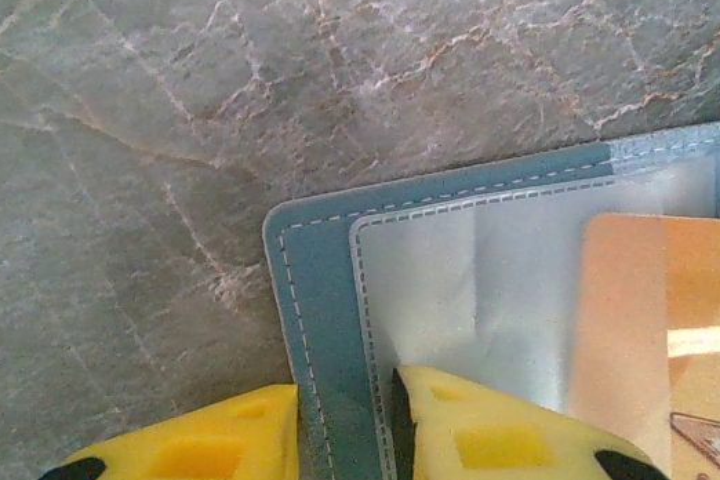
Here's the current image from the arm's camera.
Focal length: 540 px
Work out how much the end effector should move sideways and vertically to point at the orange-gold credit card near (680,370).
A) right: 5.6 cm; up: 0.6 cm B) left: 5.6 cm; up: 0.6 cm
A

Estimate how much forward motion is left before the fingertips come level with the wallet near (447,271).
0.7 cm

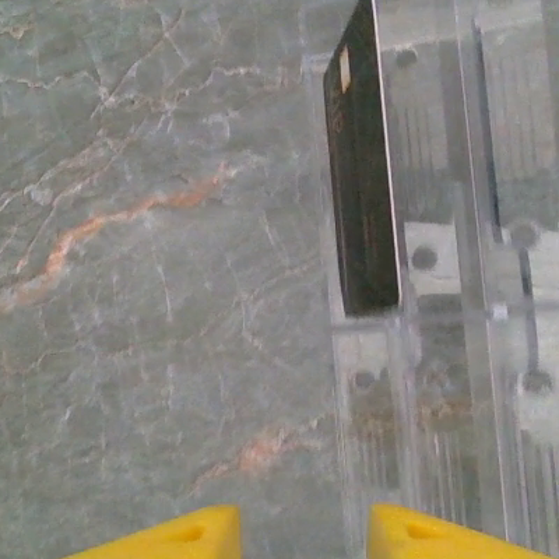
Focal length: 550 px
Work out how much the end effector should move sideways and vertically to point at the black card near (357,133).
A) right: 1.6 cm; up: 5.3 cm B) right: 1.6 cm; down: 5.3 cm
A

Estimate how much forward motion is left before the fingertips come level with the black card near (357,133).
A) 21.2 cm B) 9.8 cm
B

